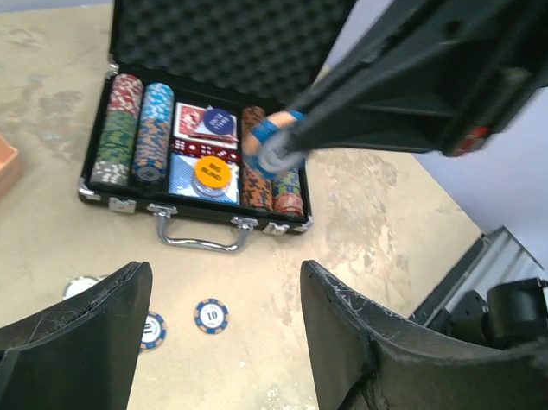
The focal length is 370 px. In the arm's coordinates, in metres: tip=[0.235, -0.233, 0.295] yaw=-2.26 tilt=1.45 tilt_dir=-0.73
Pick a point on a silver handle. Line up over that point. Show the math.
Silver handle: pixel (163, 211)
Going straight down, the gripper lands at: (142, 385)
Offset right in the image ≈ -0.008 m (measured parallel to the ground, though from here the point appears right of the landing spot)
Offset up in the image ≈ 0.179 m
Image right, in the arm's axes = (cos(yaw), sin(yaw)) = (cos(-2.26), sin(-2.26)) = (-0.636, -0.772)
Image up, in the arm's axes = (-sin(yaw), cos(yaw)) = (0.772, -0.636)
Move = offset right × image right + offset up × image up = -0.008 × (-0.636, -0.772) + 0.179 × (0.772, -0.636) = (0.143, -0.108) m
New position = tip + move = (0.235, -0.233) + (0.143, -0.108) = (0.378, -0.341) m
Distance to move = √(0.143² + (-0.108)²) = 0.179 m
Lined up before moving (within 0.02 m)? 0.179 ≥ 0.02, so no
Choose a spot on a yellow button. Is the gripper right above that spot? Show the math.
Yellow button: pixel (212, 167)
Going straight down, the gripper lands at: (142, 385)
Offset right in the image ≈ 0.045 m
Offset up in the image ≈ 0.254 m
Image right, in the arm's axes = (cos(yaw), sin(yaw)) = (cos(-2.26), sin(-2.26)) = (-0.636, -0.772)
Image up, in the arm's axes = (-sin(yaw), cos(yaw)) = (0.772, -0.636)
Move = offset right × image right + offset up × image up = 0.045 × (-0.636, -0.772) + 0.254 × (0.772, -0.636) = (0.167, -0.196) m
New position = tip + move = (0.235, -0.233) + (0.167, -0.196) = (0.402, -0.429) m
Distance to move = √(0.167² + (-0.196)²) = 0.257 m
Lined up (within 0.02 m)? 0.257 ≥ 0.02, so no
